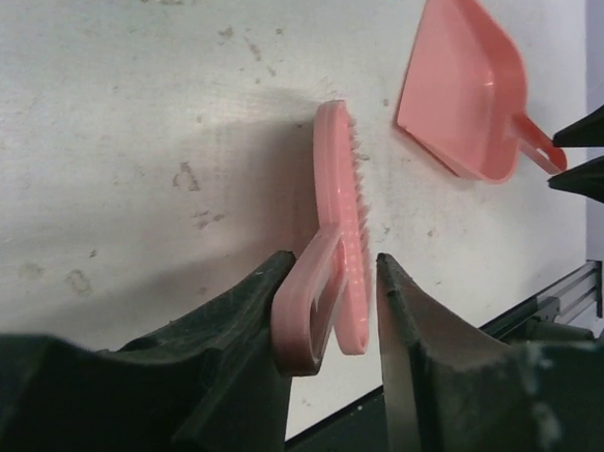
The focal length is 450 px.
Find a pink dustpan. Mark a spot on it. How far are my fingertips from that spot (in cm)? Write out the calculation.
Where the fingertips would meet: at (335, 260), depth ~ 14.9 cm
Pink dustpan: at (461, 115), depth ~ 37.7 cm
Forward = object depth - fingertip depth = 37.7 - 14.9 = 22.8 cm
Right of the fingertips ~ 9.8 cm
Down from the fingertips ~ -9.6 cm
Total distance = sqrt(forward**2 + right**2 + down**2) = sqrt(22.8**2 + 9.8**2 + (-9.6)**2) = 26.6 cm
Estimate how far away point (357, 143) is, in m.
0.283
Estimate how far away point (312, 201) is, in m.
0.257
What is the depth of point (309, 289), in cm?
11.8
